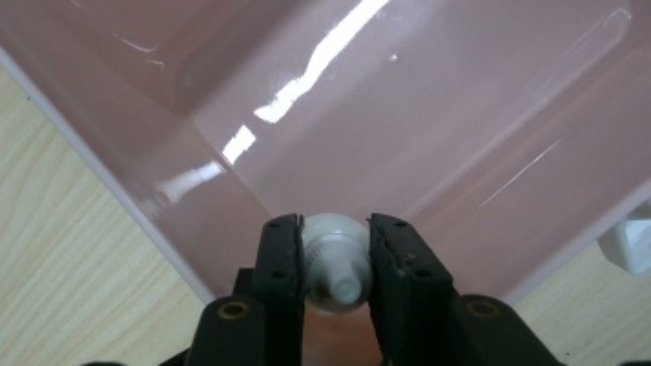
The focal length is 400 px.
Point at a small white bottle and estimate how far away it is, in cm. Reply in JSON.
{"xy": [336, 264], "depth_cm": 9.0}
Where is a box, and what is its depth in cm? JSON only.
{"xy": [427, 119], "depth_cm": 20.7}
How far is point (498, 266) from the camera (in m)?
0.102
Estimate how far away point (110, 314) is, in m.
0.228
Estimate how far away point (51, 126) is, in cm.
22.2
